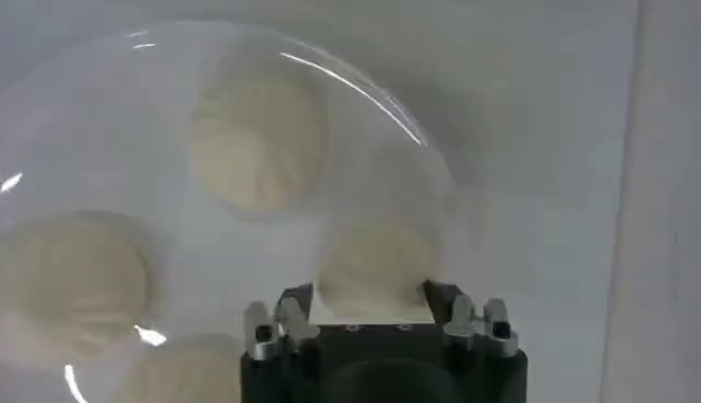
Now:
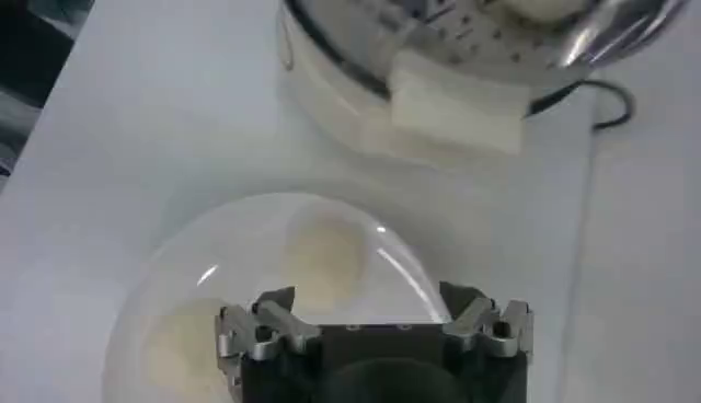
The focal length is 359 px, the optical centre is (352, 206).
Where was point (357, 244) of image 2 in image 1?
[313, 103]
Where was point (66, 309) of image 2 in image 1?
out of view
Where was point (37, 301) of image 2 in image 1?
out of view
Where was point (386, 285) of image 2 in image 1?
[366, 163]
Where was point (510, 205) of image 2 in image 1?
[539, 34]
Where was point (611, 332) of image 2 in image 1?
[683, 202]
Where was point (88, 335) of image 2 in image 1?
out of view
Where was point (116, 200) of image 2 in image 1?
out of view
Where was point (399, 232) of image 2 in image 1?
[378, 85]
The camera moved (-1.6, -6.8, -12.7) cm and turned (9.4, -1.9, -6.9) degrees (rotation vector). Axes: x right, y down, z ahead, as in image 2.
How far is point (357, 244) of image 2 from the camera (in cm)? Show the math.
In image 1: (313, 103)
Lens distortion: small
Without the rotation = (313, 103) rotated by (-9.4, 1.9, 6.9) degrees = (335, 161)
Parallax in y = 161 - 244 = -83 px
Pixels from centre = 161 - 206 = -45 px
Depth = (focal length × move down - pixels from centre × move ahead) / parallax = (359 × (-6.8) - (-45) × (-12.7)) / (-83) = (-2441.2 - 571.5) / (-83) = -3012.7 / (-83) = 36.3 cm
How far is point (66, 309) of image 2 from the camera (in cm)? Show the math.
In image 1: out of view, so can't triangulate
Depth ≈ 32.2 cm
